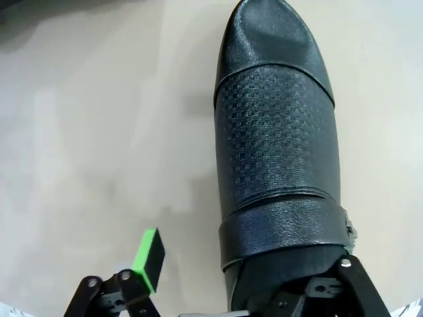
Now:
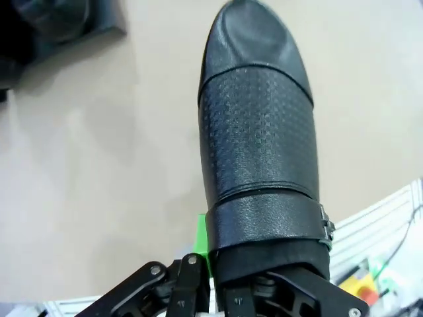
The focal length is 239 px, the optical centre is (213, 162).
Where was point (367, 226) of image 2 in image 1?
hidden
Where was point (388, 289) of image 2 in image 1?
out of view
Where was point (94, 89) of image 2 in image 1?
[81, 64]
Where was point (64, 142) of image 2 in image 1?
[25, 134]
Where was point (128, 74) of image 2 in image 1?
[140, 53]
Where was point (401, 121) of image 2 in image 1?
out of view
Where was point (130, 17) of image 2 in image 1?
out of view
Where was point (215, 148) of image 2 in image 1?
moved
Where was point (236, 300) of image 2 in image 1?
on the gripper
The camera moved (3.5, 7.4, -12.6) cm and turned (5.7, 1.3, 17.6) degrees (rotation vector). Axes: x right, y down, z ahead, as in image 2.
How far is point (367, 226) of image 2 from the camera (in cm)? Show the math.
In image 1: hidden, so can't triangulate
Depth by eye ≈ 46.9 cm
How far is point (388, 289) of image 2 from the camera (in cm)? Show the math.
In image 1: out of view, so can't triangulate
Depth by eye ≈ 43.2 cm
